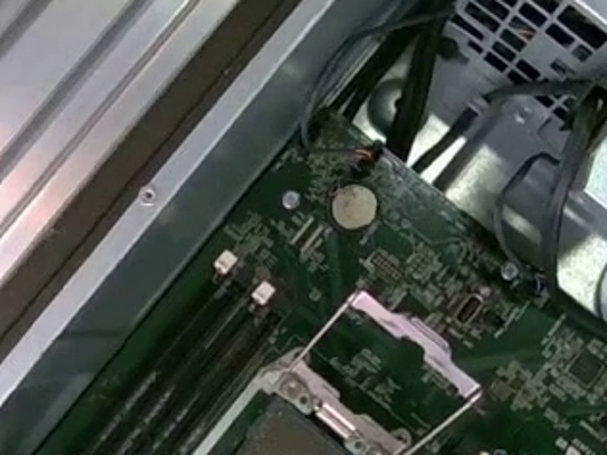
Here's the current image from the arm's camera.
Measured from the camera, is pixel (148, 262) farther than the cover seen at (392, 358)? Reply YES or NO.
NO.
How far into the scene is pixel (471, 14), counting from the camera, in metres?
0.327 m.
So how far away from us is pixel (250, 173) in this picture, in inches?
12.9 in.
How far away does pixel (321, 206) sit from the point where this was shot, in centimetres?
33.9 cm.
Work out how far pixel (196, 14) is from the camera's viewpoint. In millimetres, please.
370 mm.
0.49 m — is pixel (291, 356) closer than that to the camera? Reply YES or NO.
YES.
